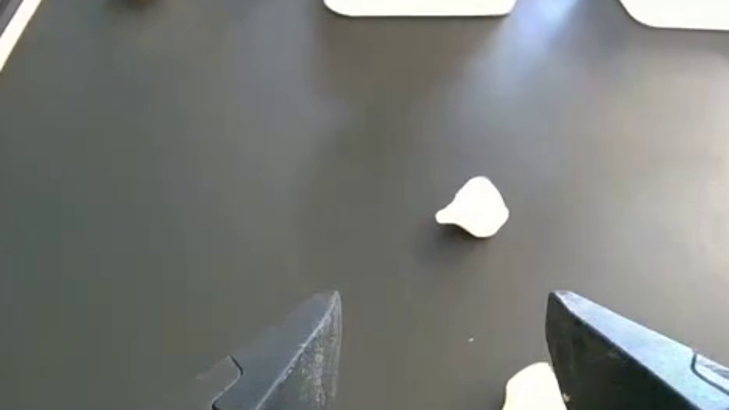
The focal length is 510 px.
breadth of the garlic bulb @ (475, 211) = 3.2 cm
